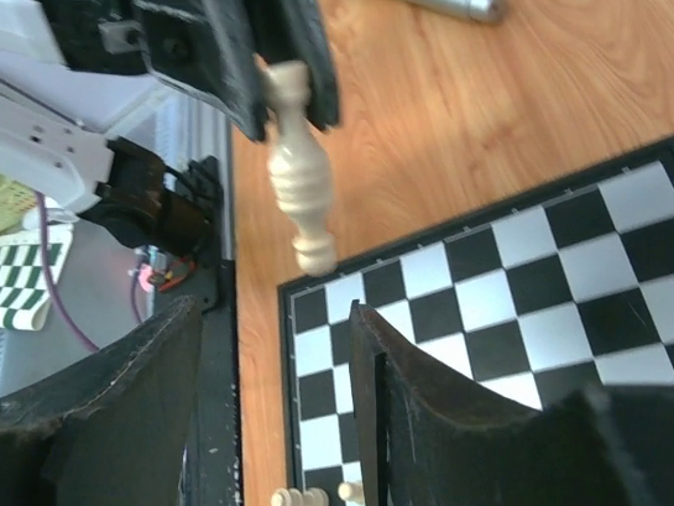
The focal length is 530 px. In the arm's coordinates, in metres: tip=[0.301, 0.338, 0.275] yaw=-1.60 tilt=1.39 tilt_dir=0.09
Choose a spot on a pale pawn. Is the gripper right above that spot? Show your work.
Pale pawn: at (301, 168)
Going straight down, the gripper lands at: (517, 426)
Offset right in the image ≈ 0.024 m, ignoring height (the point only appears left of the landing spot because of the viewpoint)
Offset up in the image ≈ 0.026 m
Image right, in the arm's axes = (cos(yaw), sin(yaw)) = (cos(-1.60), sin(-1.60)) = (-0.029, -1.000)
Image up, in the arm's axes = (-sin(yaw), cos(yaw)) = (1.000, -0.029)
Move = offset right × image right + offset up × image up = 0.024 × (-0.029, -1.000) + 0.026 × (1.000, -0.029) = (0.025, -0.025) m
New position = tip + move = (0.301, 0.338) + (0.025, -0.025) = (0.326, 0.313) m
Distance to move = √(0.025² + (-0.025)²) = 0.035 m
Lined up (within 0.02 m)? 0.035 ≥ 0.02, so no
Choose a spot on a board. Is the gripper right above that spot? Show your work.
Board: at (585, 285)
Going straight down, the gripper lands at: (517, 426)
Offset right in the image ≈ 0.060 m
Offset up in the image ≈ 0.076 m
Image right, in the arm's axes = (cos(yaw), sin(yaw)) = (cos(-1.60), sin(-1.60)) = (-0.029, -1.000)
Image up, in the arm's axes = (-sin(yaw), cos(yaw)) = (1.000, -0.029)
Move = offset right × image right + offset up × image up = 0.060 × (-0.029, -1.000) + 0.076 × (1.000, -0.029) = (0.074, -0.062) m
New position = tip + move = (0.301, 0.338) + (0.074, -0.062) = (0.375, 0.276) m
Distance to move = √(0.074² + (-0.062)²) = 0.097 m
Lined up (within 0.02 m)? 0.097 ≥ 0.02, so no
